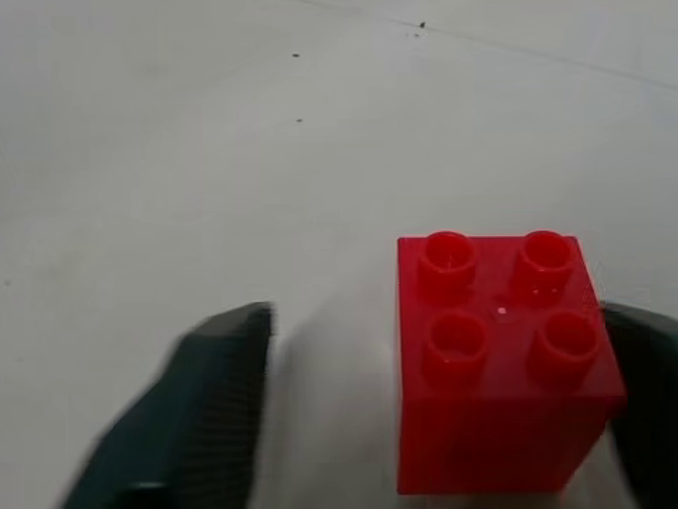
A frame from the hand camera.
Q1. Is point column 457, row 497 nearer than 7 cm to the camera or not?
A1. No

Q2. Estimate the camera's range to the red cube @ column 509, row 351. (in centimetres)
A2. About 7.7 cm.

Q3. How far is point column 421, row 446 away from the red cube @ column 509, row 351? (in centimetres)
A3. About 2.1 cm apart.

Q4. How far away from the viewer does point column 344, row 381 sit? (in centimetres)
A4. I'd estimate 11.3 cm.

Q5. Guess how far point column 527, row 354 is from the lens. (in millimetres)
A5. Roughly 76 mm.

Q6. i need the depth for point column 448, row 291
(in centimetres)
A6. I'd say 8.4 cm.

